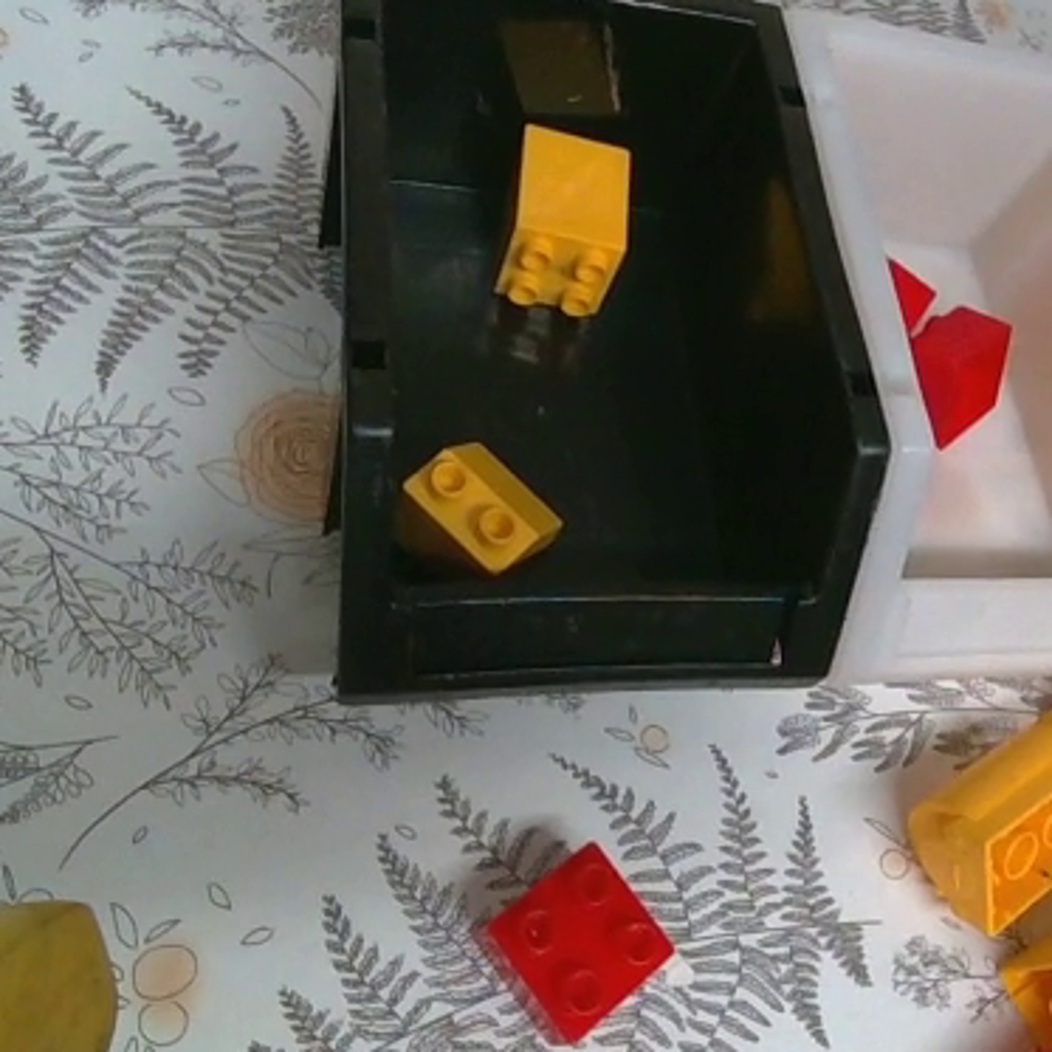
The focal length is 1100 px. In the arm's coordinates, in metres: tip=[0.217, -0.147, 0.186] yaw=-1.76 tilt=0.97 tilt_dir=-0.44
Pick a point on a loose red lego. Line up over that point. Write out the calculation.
Loose red lego: at (576, 934)
Spot straight below the gripper: (389, 1041)
Offset right in the image ≈ 0.036 m
Offset up in the image ≈ 0.021 m
Image right, in the arm's axes = (cos(yaw), sin(yaw)) = (cos(-1.76), sin(-1.76)) = (-0.188, -0.982)
Image up, in the arm's axes = (-sin(yaw), cos(yaw)) = (0.982, -0.188)
Move = offset right × image right + offset up × image up = 0.036 × (-0.188, -0.982) + 0.021 × (0.982, -0.188) = (0.014, -0.039) m
Target = tip + move = (0.217, -0.147) + (0.014, -0.039) = (0.231, -0.186) m
Distance to move = √(0.014² + (-0.039)²) = 0.041 m
Lined up before moving (within 0.02 m)? 0.041 ≥ 0.02, so no
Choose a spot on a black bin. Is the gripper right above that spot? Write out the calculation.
Black bin: at (370, 286)
Spot straight below the gripper: (389, 1041)
Offset right in the image ≈ -0.027 m
Offset up in the image ≈ 0.137 m
Image right, in the arm's axes = (cos(yaw), sin(yaw)) = (cos(-1.76), sin(-1.76)) = (-0.188, -0.982)
Image up, in the arm's axes = (-sin(yaw), cos(yaw)) = (0.982, -0.188)
Move = offset right × image right + offset up × image up = -0.027 × (-0.188, -0.982) + 0.137 × (0.982, -0.188) = (0.140, 0.001) m
Target = tip + move = (0.217, -0.147) + (0.140, 0.001) = (0.357, -0.146) m
Distance to move = √(0.140² + 0.001²) = 0.140 m
Lined up (within 0.02 m)? 0.140 ≥ 0.02, so no
